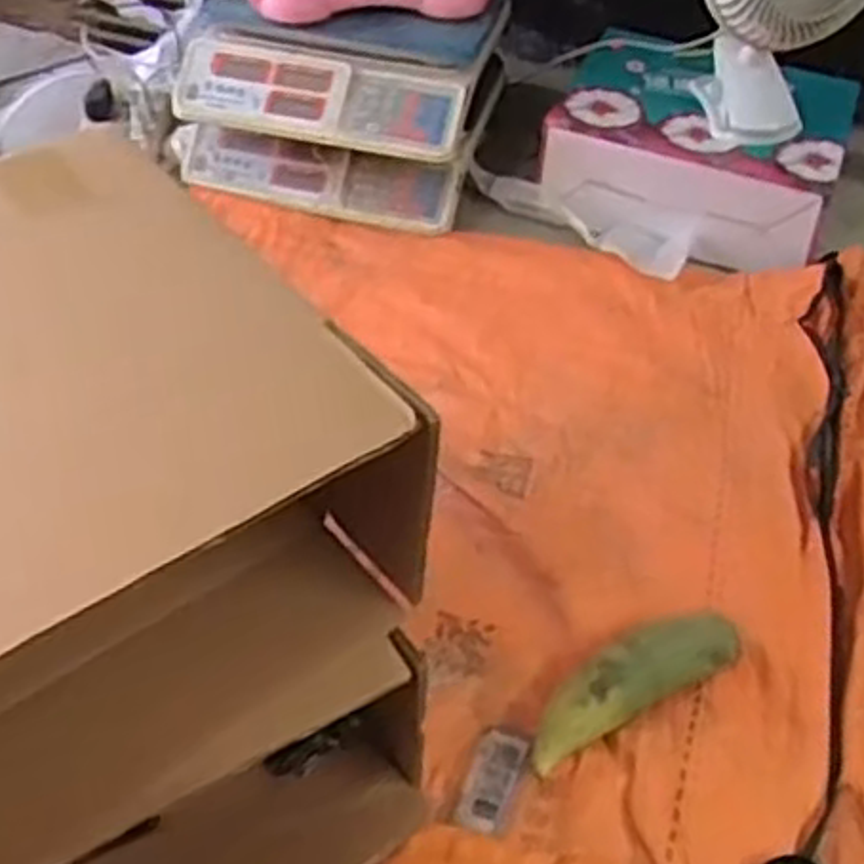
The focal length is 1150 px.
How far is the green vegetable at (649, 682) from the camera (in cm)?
87.4
